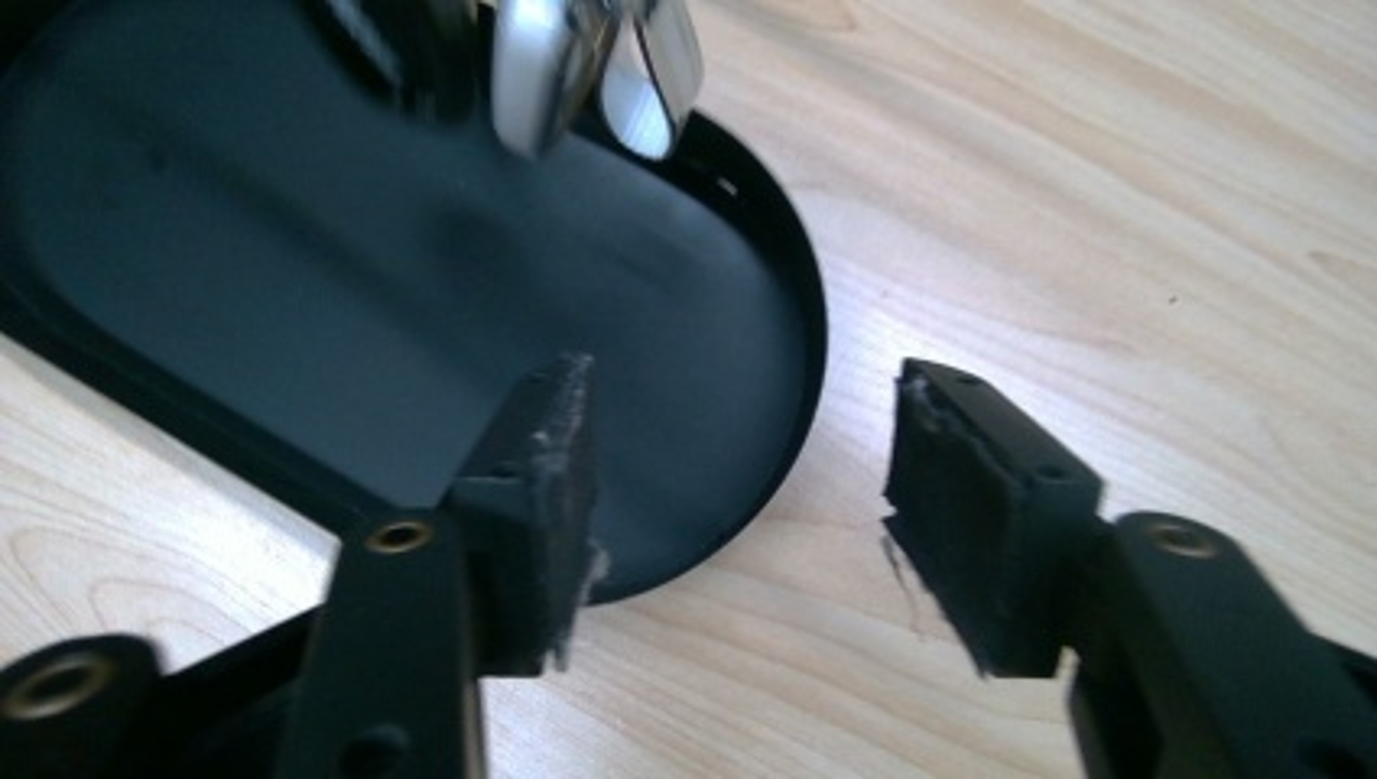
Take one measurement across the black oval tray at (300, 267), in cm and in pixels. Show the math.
Physical span ≈ 13.1 cm
Opposite edges: (320, 519), (430, 129)
Apparent span = sqrt((430 - 320)^2 + (519 - 129)^2) = 405 px
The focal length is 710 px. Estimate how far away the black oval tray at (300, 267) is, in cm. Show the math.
Depth = focal length * physical span / apparent span = 710 * 13.1 / 405 = 23.0 cm
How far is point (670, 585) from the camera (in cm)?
20.9
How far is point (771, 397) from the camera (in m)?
0.219
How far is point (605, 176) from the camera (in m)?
0.234
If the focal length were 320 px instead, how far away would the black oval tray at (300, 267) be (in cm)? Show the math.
Depth = focal length * physical span / apparent span = 320 * 13.1 / 405 = 10.4 cm
